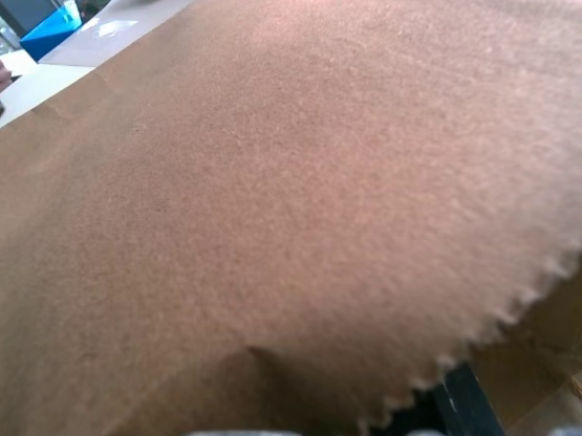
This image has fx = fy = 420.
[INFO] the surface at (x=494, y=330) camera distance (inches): 2.6
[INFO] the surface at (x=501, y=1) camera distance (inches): 4.7
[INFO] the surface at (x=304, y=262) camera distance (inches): 3.4
